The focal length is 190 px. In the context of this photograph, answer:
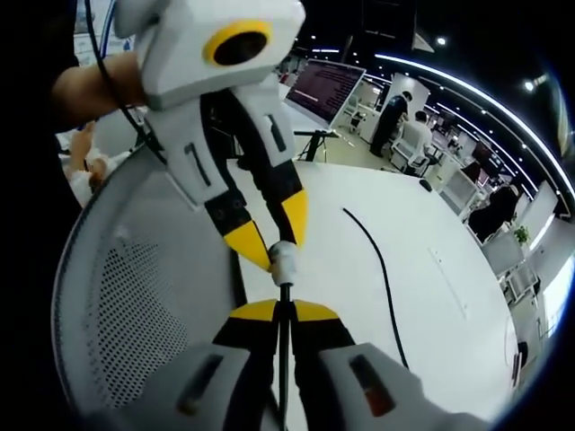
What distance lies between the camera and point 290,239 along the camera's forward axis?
5.34 inches

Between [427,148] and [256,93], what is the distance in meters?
3.12

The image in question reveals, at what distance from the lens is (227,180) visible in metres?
0.10

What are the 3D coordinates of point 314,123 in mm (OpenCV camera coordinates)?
(88, -310, 564)

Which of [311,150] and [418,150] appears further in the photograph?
[418,150]

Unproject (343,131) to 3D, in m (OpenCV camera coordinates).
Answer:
(1.392, -2.135, 4.192)

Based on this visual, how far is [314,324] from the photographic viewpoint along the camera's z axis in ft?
0.27

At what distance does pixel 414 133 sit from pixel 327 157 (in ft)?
4.73

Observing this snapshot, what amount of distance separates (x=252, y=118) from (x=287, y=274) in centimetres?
9.9

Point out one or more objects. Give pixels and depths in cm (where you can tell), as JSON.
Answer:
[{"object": "gland", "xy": [283, 259], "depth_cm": 12.5}, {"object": "black cable", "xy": [285, 345]}]

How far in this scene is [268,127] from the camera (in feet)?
0.34

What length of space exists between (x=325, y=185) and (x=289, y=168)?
0.49 meters

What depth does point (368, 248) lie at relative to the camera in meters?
0.43

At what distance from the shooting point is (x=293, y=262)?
125 millimetres

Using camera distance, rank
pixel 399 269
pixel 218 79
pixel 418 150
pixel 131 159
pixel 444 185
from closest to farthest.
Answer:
pixel 218 79 < pixel 131 159 < pixel 399 269 < pixel 444 185 < pixel 418 150

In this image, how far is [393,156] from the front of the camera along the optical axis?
10.144ft

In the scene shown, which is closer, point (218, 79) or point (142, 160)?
point (218, 79)

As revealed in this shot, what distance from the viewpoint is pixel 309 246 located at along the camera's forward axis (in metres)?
0.40
